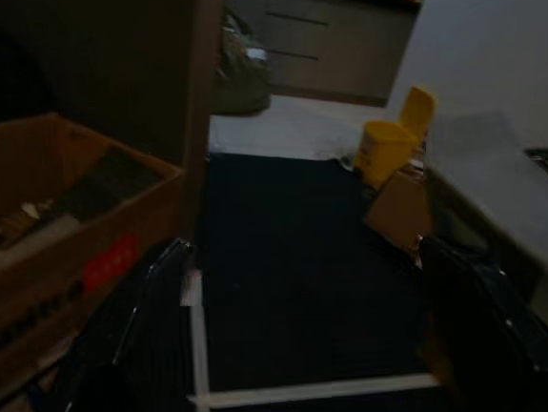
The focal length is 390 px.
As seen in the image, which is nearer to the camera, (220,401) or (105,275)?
(105,275)

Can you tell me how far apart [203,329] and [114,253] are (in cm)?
52.8

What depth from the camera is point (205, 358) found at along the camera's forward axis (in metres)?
0.962

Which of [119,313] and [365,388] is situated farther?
[365,388]

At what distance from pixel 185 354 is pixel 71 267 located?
548mm

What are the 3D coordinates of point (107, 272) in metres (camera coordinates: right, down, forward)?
(-0.247, 0.098, 0.576)

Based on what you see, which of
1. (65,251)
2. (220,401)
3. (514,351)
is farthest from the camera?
(220,401)

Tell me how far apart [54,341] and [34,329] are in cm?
6.0

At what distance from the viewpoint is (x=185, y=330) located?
1.021 metres

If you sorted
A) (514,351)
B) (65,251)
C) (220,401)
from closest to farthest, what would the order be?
1. (514,351)
2. (65,251)
3. (220,401)

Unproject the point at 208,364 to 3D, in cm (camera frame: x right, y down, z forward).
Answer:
(-15.9, 38.4, 94.8)

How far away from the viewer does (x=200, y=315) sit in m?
1.071

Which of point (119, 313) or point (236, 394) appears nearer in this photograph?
point (119, 313)

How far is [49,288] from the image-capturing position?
0.480 metres

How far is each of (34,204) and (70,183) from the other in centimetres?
7.6

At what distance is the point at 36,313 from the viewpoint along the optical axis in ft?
1.579

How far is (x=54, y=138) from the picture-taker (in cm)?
75.8

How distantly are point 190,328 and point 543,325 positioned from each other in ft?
3.396

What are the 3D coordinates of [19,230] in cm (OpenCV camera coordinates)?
(-46.4, 4.4, 70.6)

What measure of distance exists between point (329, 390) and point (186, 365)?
0.351 metres

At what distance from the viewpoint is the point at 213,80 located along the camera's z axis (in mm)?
890

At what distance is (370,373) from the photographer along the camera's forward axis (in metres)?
1.017

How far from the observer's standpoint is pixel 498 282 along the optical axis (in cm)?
7.8
